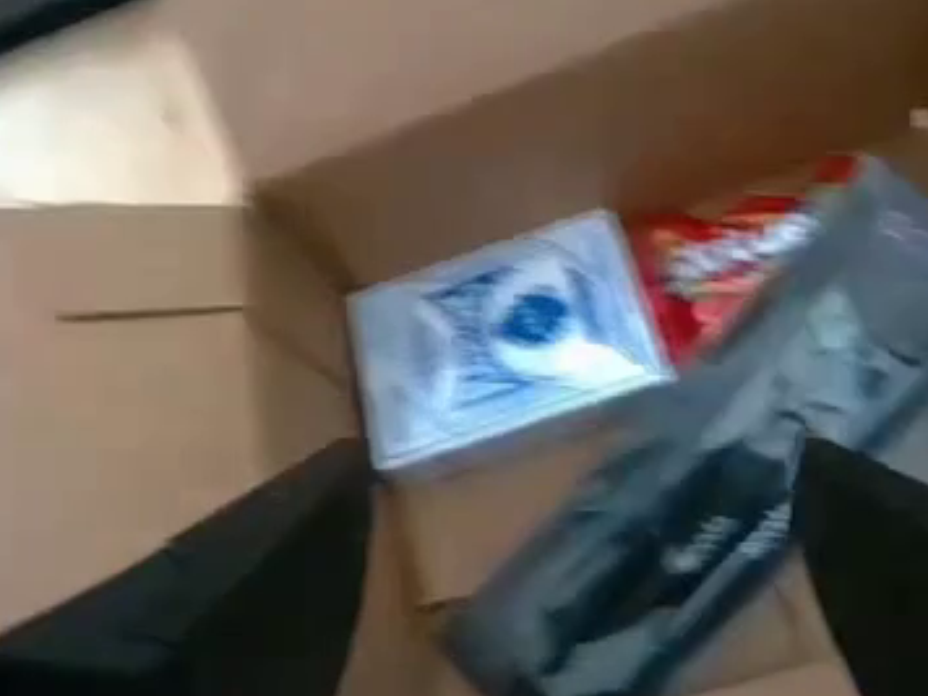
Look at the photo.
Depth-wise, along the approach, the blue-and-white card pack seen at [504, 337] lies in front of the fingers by 156 mm.
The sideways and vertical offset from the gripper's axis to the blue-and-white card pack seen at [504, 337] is 12 mm to the left and 41 mm down.
